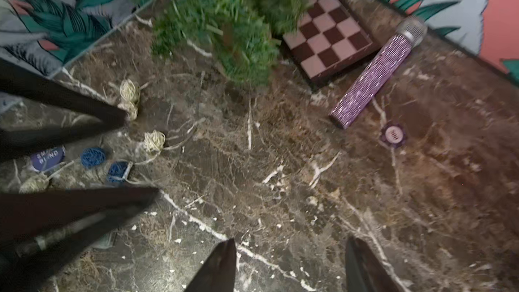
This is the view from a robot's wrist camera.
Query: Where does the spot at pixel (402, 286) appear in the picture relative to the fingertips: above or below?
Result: below
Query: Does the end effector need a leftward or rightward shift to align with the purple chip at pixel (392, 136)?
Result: right
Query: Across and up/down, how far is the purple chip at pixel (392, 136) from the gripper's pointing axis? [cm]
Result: 17 centimeters to the right, then 11 centimeters down
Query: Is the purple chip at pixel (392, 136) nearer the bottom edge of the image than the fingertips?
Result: no
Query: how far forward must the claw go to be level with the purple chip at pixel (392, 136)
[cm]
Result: 28 centimeters
